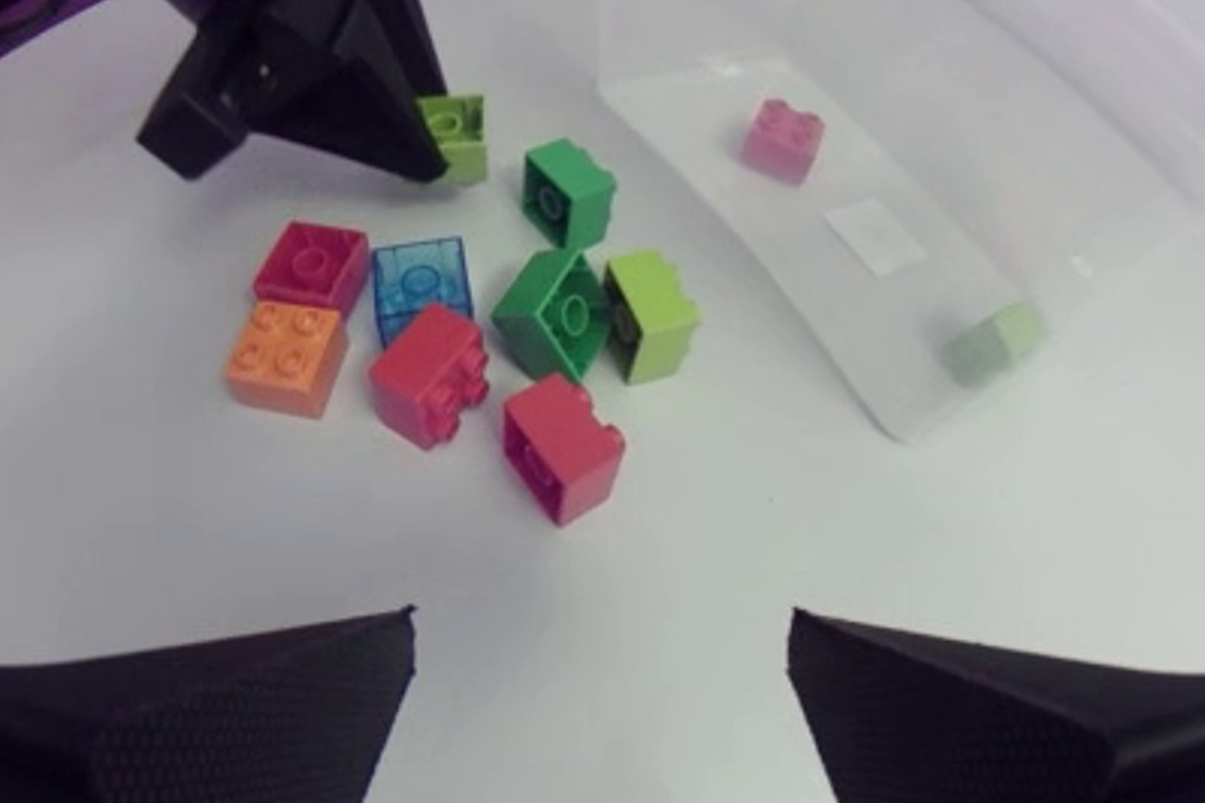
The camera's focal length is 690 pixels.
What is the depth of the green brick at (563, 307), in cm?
22.8
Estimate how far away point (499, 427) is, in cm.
22.0
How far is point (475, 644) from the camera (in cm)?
18.9
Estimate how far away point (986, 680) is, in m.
0.06
